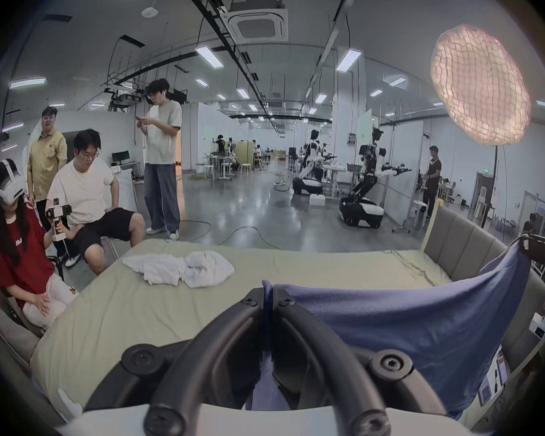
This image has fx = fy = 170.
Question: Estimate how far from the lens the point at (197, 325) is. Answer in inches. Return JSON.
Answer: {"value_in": 19.1}

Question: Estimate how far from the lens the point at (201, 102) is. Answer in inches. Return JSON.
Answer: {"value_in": 229.1}

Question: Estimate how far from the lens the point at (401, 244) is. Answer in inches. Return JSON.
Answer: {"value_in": 77.9}

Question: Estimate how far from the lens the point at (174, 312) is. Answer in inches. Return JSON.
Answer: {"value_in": 20.2}

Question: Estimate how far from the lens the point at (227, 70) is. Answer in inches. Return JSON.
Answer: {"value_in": 185.4}

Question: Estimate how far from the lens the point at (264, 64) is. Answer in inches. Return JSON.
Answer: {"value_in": 188.8}

